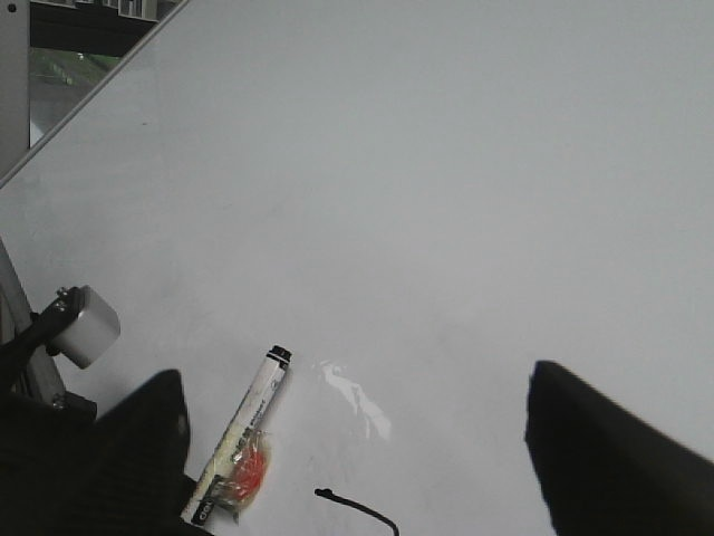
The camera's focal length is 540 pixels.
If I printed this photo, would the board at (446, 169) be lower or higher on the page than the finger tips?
Higher.
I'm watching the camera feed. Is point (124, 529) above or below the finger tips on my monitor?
Below.
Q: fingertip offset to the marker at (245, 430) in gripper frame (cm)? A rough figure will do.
Left: 7 cm, down: 14 cm and forward: 17 cm.
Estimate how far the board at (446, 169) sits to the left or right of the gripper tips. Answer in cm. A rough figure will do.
Right: 6 cm.
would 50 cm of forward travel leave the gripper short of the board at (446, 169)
No.
